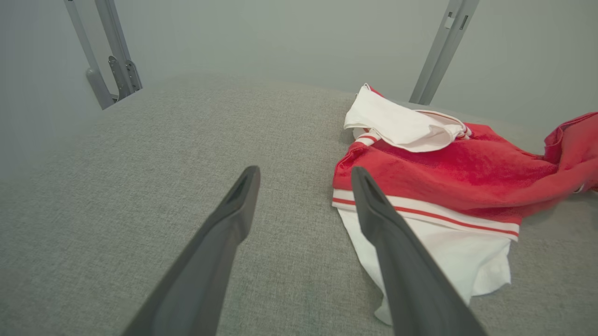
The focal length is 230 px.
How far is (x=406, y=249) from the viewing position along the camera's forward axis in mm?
69

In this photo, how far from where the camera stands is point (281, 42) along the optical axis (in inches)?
25.13

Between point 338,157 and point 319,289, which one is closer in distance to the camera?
point 319,289

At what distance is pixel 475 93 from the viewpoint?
656 mm

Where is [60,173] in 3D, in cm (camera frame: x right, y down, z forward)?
(-21.9, 1.1, 20.0)

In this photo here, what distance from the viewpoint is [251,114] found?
29.9 centimetres

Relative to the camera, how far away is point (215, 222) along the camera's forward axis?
0.08 m

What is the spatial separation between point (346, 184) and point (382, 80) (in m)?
0.59

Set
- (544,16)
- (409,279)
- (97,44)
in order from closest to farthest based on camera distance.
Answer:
(409,279) → (544,16) → (97,44)

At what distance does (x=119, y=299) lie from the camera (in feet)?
0.45

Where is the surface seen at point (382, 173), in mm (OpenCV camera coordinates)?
(75, 11, 206)

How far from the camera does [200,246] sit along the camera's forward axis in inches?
2.68

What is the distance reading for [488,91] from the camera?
25.43 inches

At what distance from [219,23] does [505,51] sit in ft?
2.50

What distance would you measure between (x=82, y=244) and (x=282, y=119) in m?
0.23

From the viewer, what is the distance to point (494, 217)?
0.631 ft

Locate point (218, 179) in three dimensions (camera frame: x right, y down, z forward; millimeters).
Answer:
(-74, 16, 210)

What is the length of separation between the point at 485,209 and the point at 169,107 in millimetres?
368

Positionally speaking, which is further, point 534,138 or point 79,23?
point 79,23

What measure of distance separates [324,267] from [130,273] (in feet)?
0.43

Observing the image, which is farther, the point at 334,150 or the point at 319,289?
the point at 334,150

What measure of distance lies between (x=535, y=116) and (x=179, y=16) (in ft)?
3.56

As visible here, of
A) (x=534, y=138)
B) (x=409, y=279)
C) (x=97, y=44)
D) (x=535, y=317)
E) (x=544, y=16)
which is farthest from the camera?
(x=97, y=44)
